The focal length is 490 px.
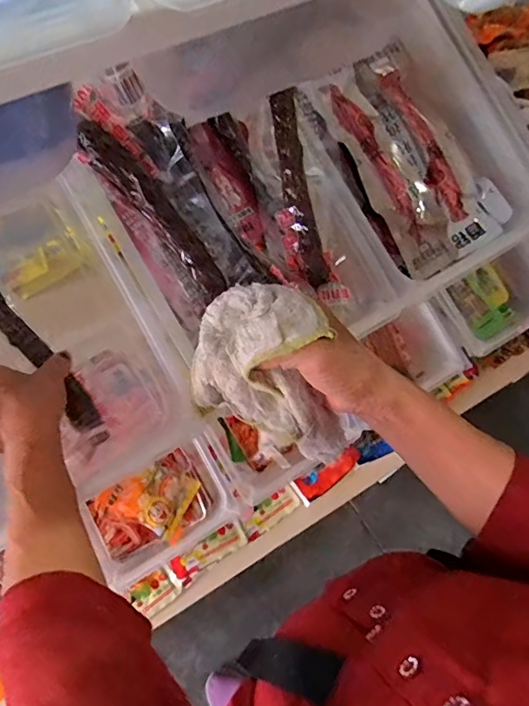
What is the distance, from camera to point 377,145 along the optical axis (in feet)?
1.64

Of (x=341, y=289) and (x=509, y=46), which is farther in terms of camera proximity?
(x=509, y=46)

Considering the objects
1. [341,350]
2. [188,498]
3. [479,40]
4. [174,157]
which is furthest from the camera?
[188,498]

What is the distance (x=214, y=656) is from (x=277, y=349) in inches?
40.12

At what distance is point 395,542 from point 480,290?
0.67 metres

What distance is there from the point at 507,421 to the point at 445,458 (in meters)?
1.51

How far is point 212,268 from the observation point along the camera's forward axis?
42.6 cm

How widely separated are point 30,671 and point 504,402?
172.1 centimetres

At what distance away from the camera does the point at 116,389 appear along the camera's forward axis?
694 mm

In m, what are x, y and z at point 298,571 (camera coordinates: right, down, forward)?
(0.082, 0.524, 1.177)

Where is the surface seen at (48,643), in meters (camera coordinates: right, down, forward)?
(-0.114, 0.154, 0.260)

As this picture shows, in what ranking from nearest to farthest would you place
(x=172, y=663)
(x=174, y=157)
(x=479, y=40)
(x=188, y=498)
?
(x=174, y=157), (x=479, y=40), (x=188, y=498), (x=172, y=663)

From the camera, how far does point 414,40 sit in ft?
1.75

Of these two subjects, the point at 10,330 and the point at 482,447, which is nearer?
the point at 482,447

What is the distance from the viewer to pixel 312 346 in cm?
34.2

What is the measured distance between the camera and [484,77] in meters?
0.52

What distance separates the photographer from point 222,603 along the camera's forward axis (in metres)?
1.12

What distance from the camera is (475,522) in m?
0.37

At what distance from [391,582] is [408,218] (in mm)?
333

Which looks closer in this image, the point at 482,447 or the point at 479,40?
the point at 482,447

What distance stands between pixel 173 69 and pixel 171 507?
1.846ft

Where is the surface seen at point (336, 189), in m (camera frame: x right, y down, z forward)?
(0.067, -0.152, 0.457)

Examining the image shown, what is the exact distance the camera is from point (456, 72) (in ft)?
1.75
